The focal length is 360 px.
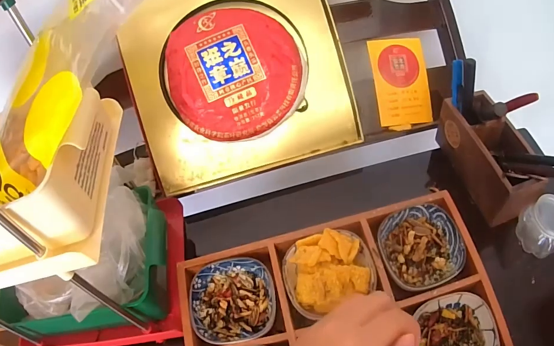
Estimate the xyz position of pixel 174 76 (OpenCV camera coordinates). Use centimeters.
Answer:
(-13.0, -12.7, 44.4)

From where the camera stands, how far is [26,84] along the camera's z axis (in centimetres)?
22.4

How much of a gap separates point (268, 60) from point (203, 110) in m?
0.105

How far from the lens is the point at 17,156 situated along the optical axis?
0.753 feet

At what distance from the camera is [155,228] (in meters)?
0.400

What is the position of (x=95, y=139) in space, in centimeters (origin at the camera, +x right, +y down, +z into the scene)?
(-16.4, -3.4, 30.1)

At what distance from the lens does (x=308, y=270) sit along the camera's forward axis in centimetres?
35.2

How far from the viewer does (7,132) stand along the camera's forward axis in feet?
0.747

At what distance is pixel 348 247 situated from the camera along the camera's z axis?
37.0 centimetres

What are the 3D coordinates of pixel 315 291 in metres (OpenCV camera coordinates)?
(0.038, 0.115, 0.340)

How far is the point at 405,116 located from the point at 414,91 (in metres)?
0.043

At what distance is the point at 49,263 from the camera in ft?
0.774

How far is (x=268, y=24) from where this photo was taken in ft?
1.463

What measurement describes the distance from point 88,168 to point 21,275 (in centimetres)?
10.9

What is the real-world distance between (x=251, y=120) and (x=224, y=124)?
36 millimetres

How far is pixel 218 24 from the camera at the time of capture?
43.4 cm
